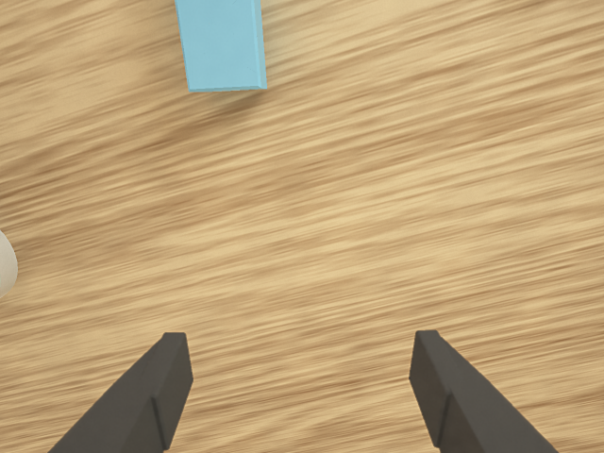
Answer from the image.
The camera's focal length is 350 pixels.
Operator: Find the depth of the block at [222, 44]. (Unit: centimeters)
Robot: 19.1
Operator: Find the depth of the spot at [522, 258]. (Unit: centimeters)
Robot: 27.7
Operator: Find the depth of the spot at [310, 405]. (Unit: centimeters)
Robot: 33.5
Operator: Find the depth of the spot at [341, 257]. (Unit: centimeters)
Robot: 27.8
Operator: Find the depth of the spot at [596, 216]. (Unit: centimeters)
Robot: 26.4
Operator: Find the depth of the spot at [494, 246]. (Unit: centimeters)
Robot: 27.3
